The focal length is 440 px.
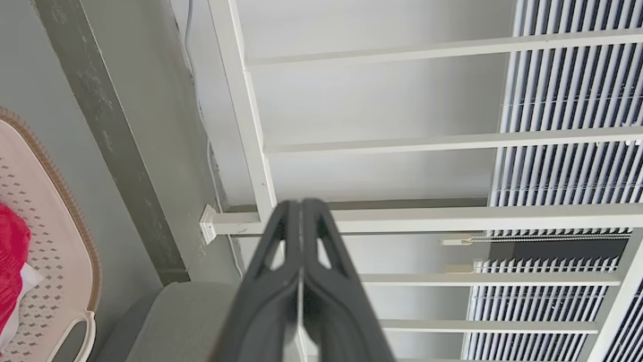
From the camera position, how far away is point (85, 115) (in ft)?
2.356

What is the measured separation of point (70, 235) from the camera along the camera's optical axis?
0.504 meters

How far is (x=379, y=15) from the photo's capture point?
3.099 ft

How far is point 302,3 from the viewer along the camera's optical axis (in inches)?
37.01

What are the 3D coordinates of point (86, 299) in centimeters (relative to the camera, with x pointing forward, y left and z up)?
(51.1, 28.8, -14.6)

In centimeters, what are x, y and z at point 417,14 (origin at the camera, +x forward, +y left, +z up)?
(93.4, -19.9, 34.6)

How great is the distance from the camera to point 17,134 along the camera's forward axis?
1.364ft

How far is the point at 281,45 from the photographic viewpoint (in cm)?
98.6

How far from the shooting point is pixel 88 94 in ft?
2.288

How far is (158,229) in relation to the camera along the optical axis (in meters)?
0.871

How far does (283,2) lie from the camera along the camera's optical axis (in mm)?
937

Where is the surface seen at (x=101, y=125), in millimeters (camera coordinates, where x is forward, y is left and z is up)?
(732, 381, 97)
